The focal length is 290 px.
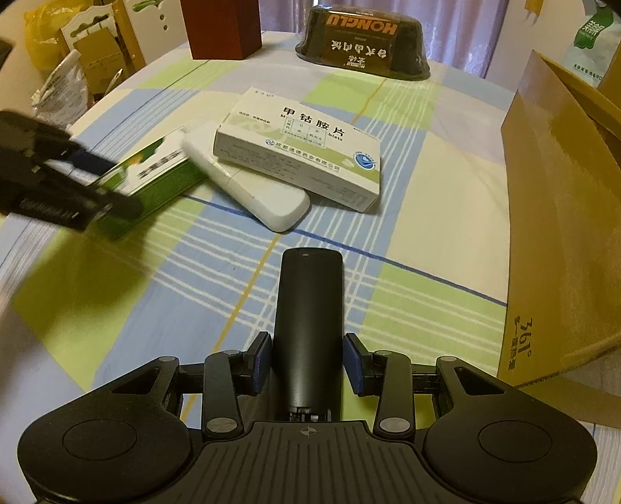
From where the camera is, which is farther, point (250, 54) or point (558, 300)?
point (250, 54)

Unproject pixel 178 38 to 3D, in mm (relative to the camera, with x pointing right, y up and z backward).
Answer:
(-517, 858, -855)

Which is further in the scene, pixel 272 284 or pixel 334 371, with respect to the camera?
pixel 272 284

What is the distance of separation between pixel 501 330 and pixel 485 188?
0.455 feet

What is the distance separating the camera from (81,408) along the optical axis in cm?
4.7

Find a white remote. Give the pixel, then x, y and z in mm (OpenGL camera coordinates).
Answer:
(245,184), at (-45, 48, -201)

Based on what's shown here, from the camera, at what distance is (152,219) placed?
215 millimetres

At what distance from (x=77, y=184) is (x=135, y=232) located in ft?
0.266

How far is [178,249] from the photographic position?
0.654 feet

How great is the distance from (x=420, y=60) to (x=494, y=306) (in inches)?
14.26

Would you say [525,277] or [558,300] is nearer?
[558,300]

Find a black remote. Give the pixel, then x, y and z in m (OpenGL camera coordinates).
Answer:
[310, 312], at (0.000, -0.029, -0.140)

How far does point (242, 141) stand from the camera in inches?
7.15

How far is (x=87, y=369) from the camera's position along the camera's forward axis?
14.6 centimetres

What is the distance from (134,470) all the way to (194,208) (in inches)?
8.20

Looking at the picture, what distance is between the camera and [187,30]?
34.9 centimetres

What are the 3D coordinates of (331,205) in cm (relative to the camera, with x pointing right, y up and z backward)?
(1.5, 3.5, -22.1)

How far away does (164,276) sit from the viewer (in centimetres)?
18.7

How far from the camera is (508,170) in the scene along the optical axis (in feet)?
0.823
